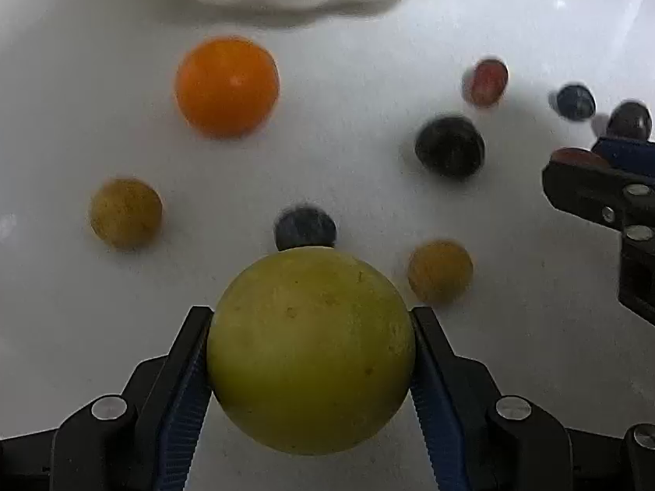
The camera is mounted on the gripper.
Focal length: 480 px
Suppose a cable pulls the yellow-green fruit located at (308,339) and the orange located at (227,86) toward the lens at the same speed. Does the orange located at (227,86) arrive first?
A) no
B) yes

A

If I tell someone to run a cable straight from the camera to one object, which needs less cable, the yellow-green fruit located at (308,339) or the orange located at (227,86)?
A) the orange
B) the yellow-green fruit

B

